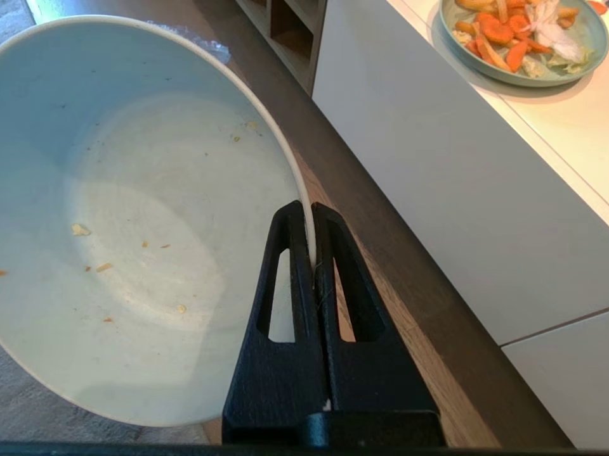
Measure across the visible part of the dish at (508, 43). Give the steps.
Real size ≈ 18.8 cm
Edge pixels: (447, 43), (608, 43)
Apparent size = 608 - 447 = 161 px
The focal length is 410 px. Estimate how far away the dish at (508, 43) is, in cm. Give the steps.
Depth = focal length * real size / apparent size = 410 * 18.8 / 161 = 47.9 cm
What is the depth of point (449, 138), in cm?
54.4
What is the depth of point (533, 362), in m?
0.589
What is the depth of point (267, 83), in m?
1.020
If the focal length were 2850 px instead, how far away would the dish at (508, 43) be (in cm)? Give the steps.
Depth = focal length * real size / apparent size = 2850 * 18.8 / 161 = 332.8 cm
